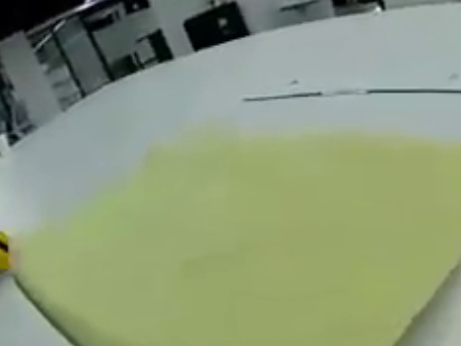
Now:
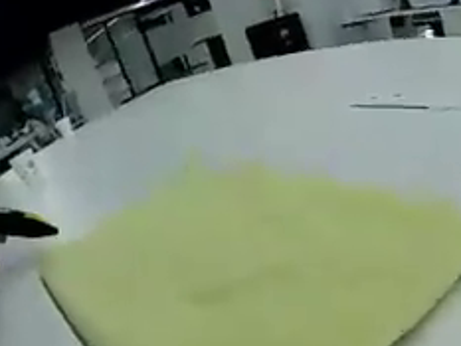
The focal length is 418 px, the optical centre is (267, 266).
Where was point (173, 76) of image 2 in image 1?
[122, 73]
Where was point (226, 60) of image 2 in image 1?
[168, 54]
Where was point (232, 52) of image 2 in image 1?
[173, 46]
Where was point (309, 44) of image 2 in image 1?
[248, 30]
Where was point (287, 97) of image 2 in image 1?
[191, 97]
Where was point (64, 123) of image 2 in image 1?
[1, 139]
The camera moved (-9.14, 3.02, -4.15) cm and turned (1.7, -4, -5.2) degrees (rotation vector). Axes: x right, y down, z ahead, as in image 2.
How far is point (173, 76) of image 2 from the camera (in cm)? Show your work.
Same point in image 1: (122, 73)
Lens distortion: too large to triangulate
Estimated depth ≈ 524.5 cm
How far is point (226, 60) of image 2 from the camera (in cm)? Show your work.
Same point in image 1: (168, 54)
Lens distortion: too large to triangulate
Estimated depth ≈ 331.7 cm
